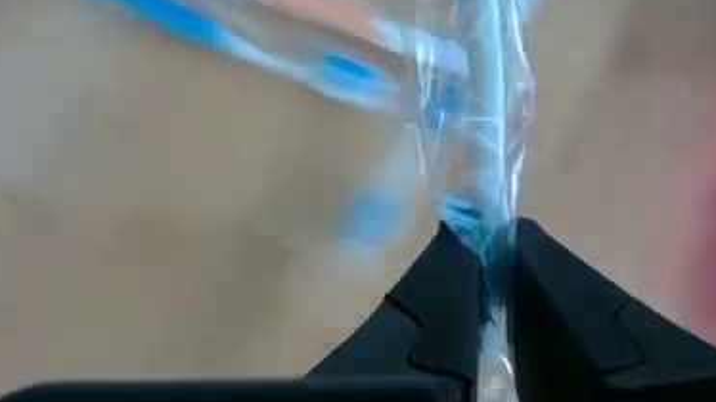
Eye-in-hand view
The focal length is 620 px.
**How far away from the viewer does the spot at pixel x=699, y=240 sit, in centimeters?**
33.4cm

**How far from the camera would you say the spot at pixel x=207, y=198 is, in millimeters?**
241mm

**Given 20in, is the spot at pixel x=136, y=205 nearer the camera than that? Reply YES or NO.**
YES

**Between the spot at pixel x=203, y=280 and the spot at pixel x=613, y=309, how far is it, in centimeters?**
18.9cm

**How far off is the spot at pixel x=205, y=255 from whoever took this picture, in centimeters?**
24.0cm

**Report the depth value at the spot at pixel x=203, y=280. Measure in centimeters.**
23.9cm

